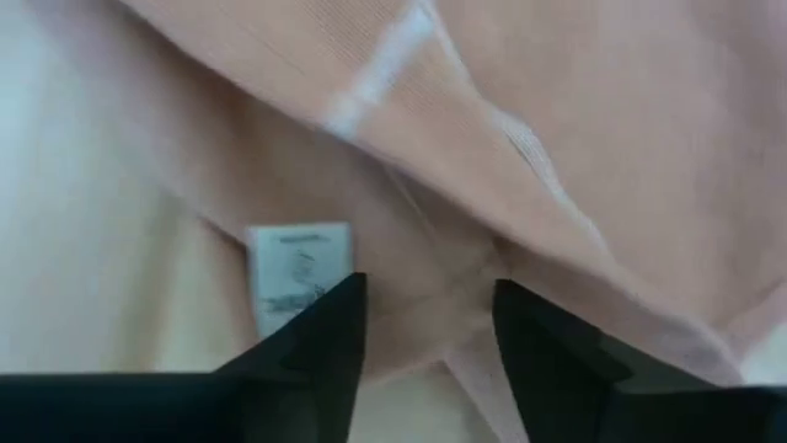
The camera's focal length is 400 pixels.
### What planar move lines the claw up with the white label @ <299, 277>, no forward motion?
Move 3.5 cm left and 0.6 cm up to align with the white label @ <299, 277>.

### How far away does the white label @ <299, 277> sit from the point where this was shot?
It's about 10.4 cm away.

